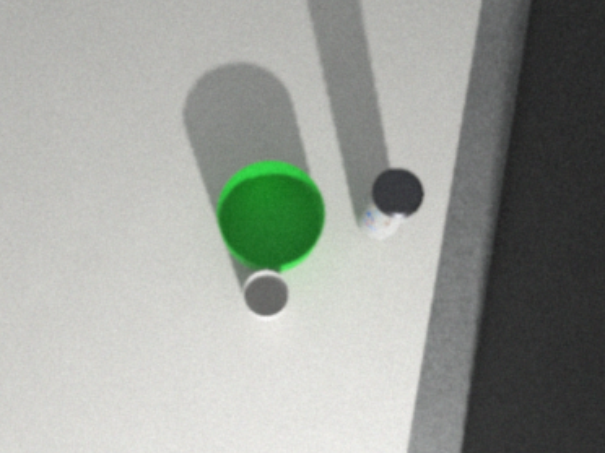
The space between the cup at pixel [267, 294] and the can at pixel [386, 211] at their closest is 112 mm.
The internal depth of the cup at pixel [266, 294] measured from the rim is 64 mm.
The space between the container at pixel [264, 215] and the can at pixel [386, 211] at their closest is 40 mm.
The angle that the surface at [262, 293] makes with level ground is 0 deg.
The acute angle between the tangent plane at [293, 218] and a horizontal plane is 0 deg.
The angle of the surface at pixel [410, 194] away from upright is 89 deg.
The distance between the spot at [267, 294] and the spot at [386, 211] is 189 mm.
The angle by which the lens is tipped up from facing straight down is 11 deg.
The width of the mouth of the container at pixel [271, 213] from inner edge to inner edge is 118 mm.
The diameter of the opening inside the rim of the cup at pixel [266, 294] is 49 mm.
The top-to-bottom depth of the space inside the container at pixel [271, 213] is 56 mm.
